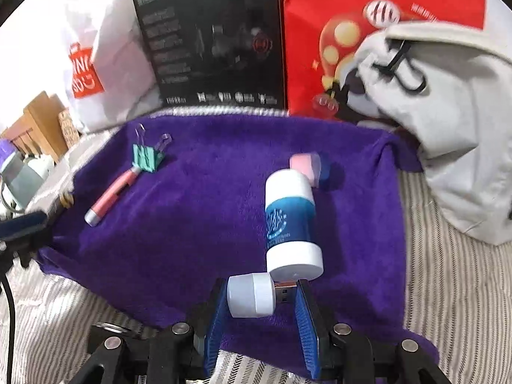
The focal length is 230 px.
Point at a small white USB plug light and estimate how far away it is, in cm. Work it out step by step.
Position in the image: (253, 295)
Edge pixels: (261, 272), (262, 316)
Size in pixels = sqrt((262 - 261)^2 + (316 - 272)^2) = 44 px
True size: about 2.2 cm
Distance from the camera = focal length * true size / size in pixels = 230 * 2.2 / 44 = 11.5 cm
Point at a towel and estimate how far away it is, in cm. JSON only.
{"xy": [190, 212], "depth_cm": 19.7}
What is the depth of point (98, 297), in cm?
16.4
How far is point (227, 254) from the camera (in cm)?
17.2
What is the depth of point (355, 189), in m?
0.20
